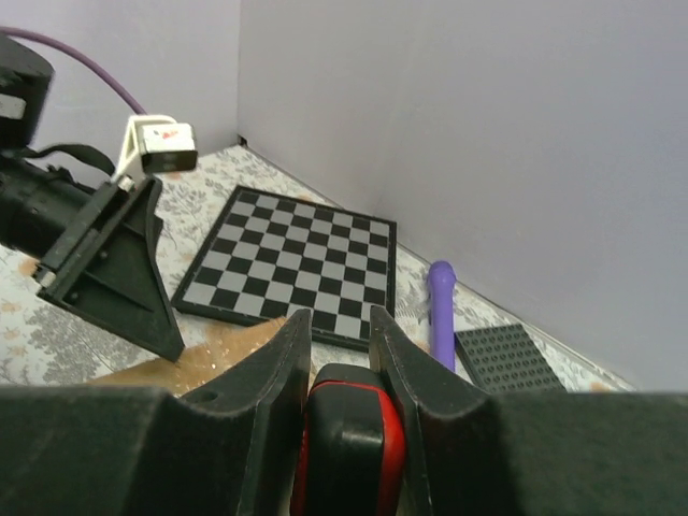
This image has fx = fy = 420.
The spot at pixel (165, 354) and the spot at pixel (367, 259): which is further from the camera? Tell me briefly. The spot at pixel (367, 259) is farther.
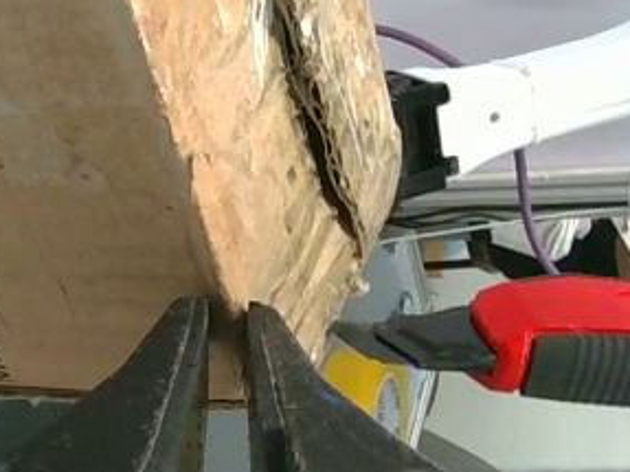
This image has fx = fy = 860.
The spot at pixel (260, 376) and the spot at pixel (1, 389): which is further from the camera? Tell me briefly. The spot at pixel (1, 389) is farther.
